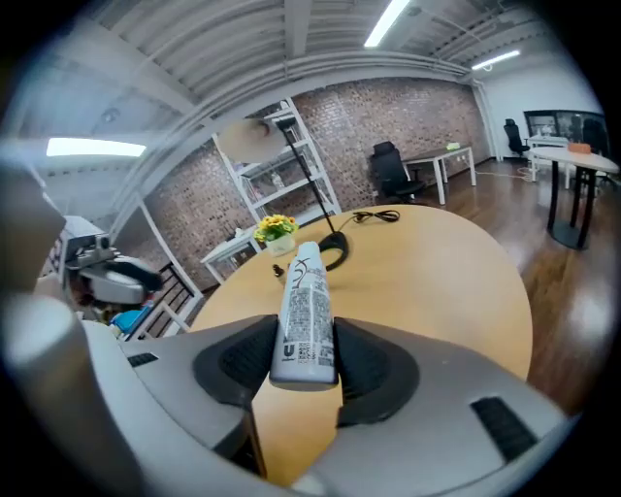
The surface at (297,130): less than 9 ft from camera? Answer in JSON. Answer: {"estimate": true}
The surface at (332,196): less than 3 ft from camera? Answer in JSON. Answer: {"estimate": false}
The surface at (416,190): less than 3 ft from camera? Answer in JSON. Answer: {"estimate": false}
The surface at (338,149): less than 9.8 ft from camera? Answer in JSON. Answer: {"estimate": true}
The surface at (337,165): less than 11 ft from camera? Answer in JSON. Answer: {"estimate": true}
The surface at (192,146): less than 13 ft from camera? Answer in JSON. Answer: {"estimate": true}
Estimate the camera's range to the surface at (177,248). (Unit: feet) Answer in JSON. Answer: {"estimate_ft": 8}
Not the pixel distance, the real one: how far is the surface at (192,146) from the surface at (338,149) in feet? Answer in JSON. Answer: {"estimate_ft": 8}
